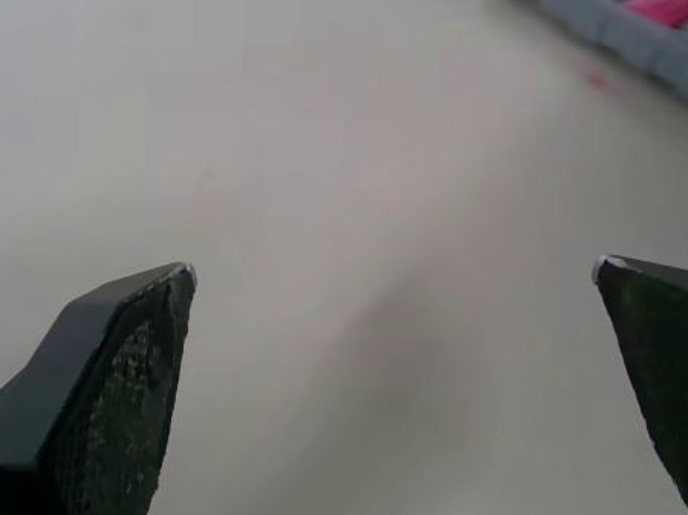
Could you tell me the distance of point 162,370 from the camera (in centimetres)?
8.7

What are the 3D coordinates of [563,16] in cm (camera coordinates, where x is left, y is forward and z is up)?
(-9.1, 24.2, 10.0)

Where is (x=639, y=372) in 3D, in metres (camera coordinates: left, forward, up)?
(-0.045, 0.092, -0.017)

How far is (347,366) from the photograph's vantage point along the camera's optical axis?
5.33 inches

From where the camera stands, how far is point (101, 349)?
0.218 feet

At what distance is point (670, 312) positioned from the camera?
82 mm

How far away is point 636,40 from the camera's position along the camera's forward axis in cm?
22.3

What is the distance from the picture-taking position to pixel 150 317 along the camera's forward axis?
82 mm

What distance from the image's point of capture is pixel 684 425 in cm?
8.0

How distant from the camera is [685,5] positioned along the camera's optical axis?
0.751ft

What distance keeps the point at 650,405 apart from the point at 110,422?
0.073 m

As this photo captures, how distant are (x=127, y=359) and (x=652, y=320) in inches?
2.82

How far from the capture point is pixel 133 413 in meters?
0.074

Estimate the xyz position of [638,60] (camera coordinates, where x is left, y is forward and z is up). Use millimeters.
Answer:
(-113, 225, 75)
